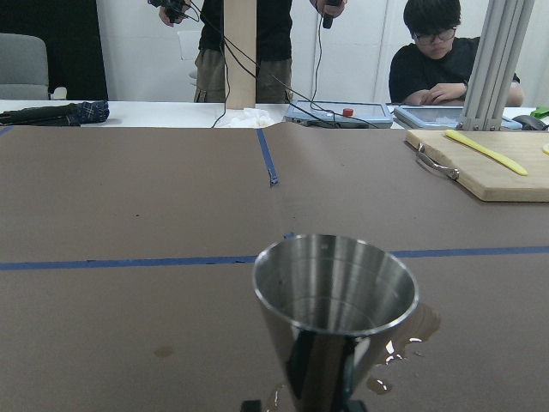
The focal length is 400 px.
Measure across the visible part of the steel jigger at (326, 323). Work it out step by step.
True size ≈ 3.8 cm
Edge pixels: (267, 323), (403, 323)
Size in pixels = 403 − 267 = 136 px
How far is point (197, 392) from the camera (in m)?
0.217
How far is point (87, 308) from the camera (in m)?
0.272
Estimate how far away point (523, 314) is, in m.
0.284
